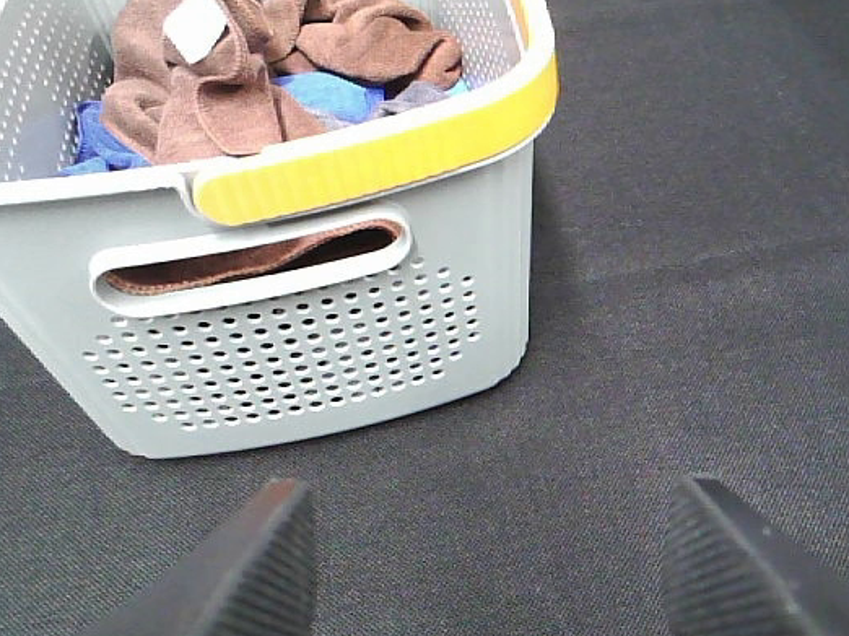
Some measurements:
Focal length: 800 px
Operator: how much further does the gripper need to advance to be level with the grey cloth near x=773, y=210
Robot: 393 mm
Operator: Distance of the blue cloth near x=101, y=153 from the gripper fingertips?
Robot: 437 mm
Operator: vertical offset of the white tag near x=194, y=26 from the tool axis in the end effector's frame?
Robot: 68 mm up
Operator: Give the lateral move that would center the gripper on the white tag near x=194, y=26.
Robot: 147 mm left
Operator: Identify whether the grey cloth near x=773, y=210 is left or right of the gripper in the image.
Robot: Right
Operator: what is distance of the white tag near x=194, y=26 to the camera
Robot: 422 mm
